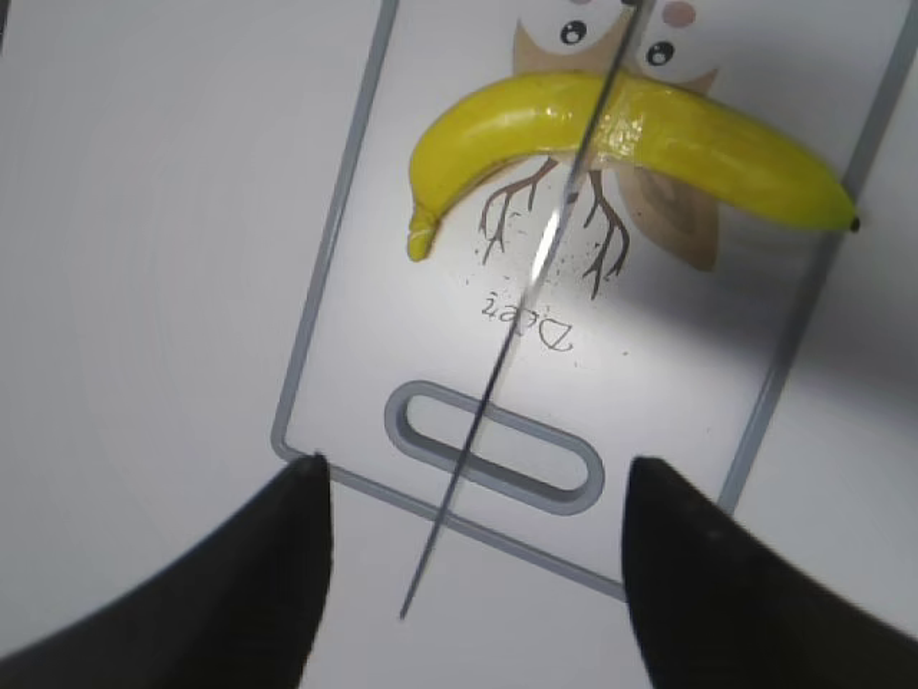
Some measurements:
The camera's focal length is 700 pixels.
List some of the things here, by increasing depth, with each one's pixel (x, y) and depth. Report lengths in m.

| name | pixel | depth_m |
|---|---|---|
| yellow banana | [743, 162] | 0.267 |
| white cutting board | [670, 359] | 0.315 |

